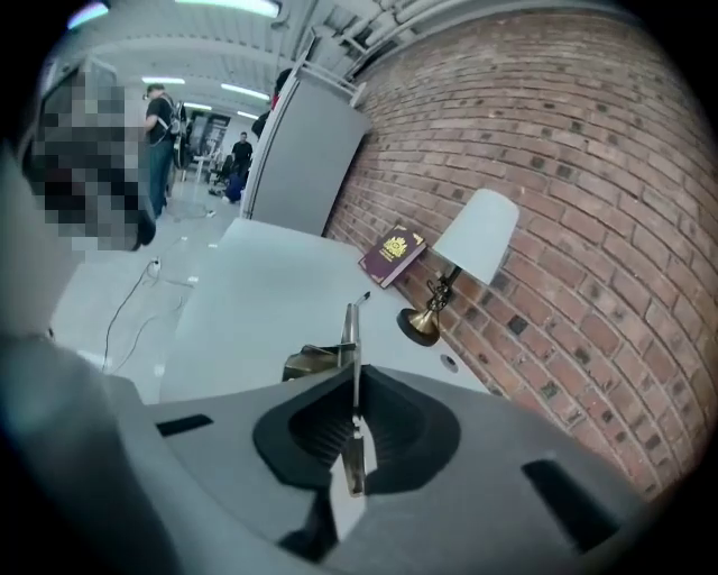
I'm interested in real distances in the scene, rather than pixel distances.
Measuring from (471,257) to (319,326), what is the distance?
1.092 ft

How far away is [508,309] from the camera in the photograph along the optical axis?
1.151 feet

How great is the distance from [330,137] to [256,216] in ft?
2.16

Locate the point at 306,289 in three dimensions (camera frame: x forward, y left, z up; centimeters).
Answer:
(40.6, 13.9, -1.3)

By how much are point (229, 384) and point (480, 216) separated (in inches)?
19.96

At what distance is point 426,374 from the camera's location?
1.060ft

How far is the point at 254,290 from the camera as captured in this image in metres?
0.32

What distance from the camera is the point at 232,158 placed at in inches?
121.99

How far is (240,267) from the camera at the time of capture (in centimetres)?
35.5

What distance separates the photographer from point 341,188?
1.18 m

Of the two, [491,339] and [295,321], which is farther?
[491,339]

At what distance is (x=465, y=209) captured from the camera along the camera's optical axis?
1.095 feet

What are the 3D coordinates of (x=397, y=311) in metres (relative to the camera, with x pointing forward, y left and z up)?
(0.504, -0.107, -0.084)

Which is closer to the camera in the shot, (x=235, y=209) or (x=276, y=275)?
(x=276, y=275)

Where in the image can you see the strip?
(350, 338)

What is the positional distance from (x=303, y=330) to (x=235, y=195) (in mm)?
4071

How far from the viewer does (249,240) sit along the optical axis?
479mm

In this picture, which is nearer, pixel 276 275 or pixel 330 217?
pixel 276 275
